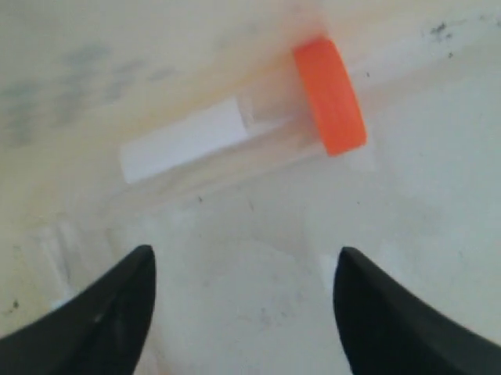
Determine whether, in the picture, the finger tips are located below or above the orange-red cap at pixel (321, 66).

below

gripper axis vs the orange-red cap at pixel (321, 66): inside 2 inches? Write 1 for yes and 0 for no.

0

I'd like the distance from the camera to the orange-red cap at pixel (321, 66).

4 inches

